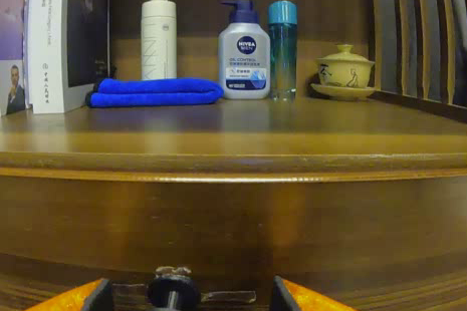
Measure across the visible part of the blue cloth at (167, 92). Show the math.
Physical span ~ 13.1 cm
Edge pixels: (92, 92), (222, 92)
Apparent span = 222 - 92 = 130 px
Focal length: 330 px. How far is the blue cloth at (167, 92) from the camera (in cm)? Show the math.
Depth = focal length * physical span / apparent span = 330 * 13.1 / 130 = 33.3 cm
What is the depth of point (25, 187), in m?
0.145
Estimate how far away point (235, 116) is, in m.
0.255
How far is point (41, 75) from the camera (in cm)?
27.5
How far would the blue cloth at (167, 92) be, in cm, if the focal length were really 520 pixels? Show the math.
Depth = focal length * physical span / apparent span = 520 * 13.1 / 130 = 52.4 cm
